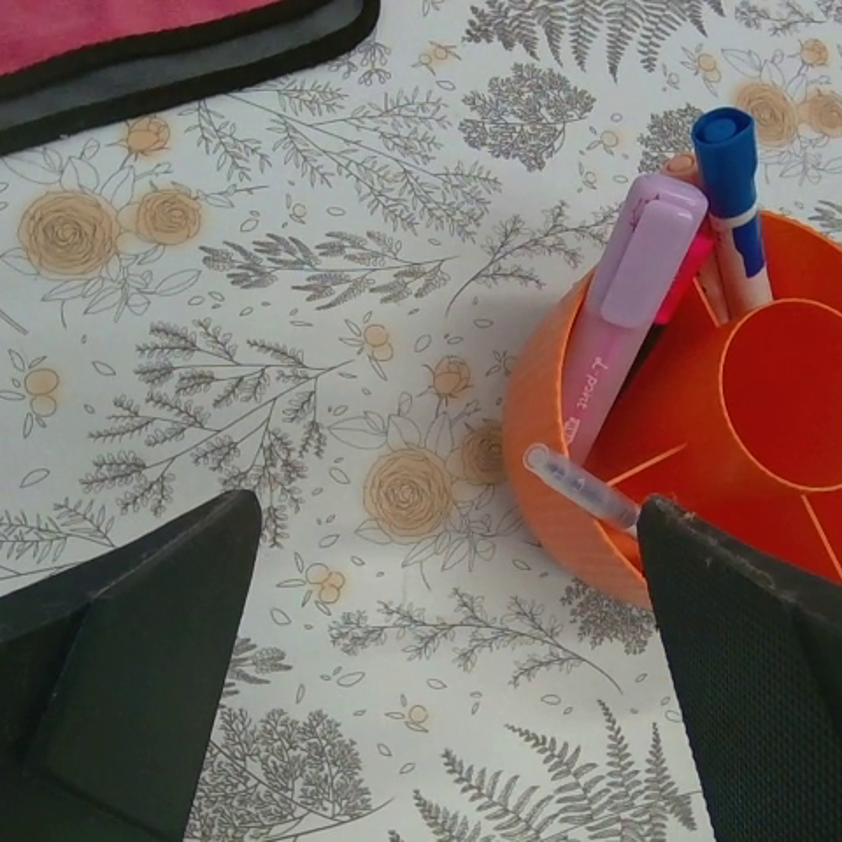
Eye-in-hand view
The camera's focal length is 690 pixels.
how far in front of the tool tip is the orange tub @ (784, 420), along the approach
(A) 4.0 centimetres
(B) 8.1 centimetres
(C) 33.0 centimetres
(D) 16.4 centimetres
(B) 8.1 centimetres
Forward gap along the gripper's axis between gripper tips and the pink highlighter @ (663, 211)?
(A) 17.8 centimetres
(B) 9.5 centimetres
(B) 9.5 centimetres
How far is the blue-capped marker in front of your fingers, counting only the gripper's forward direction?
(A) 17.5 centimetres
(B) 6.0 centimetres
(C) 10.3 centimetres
(C) 10.3 centimetres
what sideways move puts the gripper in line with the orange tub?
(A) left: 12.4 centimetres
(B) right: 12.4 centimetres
(B) right: 12.4 centimetres
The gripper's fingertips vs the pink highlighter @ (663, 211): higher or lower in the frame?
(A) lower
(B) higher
(A) lower
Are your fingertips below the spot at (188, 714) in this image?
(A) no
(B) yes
(A) no
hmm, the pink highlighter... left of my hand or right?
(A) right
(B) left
(A) right
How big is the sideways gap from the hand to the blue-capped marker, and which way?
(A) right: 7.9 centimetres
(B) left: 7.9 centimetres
(A) right: 7.9 centimetres
